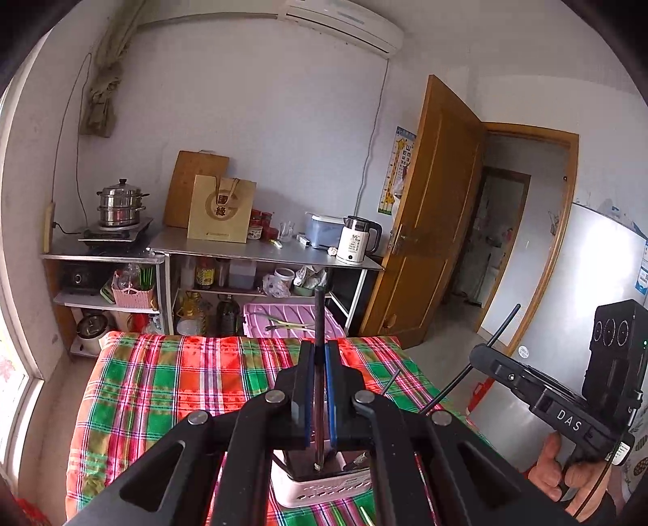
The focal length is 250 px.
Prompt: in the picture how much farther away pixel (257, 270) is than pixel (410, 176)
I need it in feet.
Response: That's about 1.0 ft.

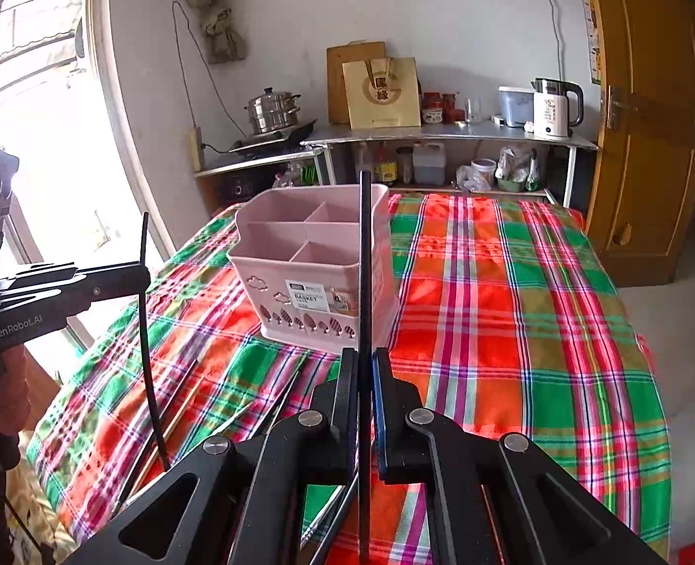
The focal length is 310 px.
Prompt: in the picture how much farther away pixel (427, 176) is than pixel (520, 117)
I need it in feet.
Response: That's about 1.3 ft.

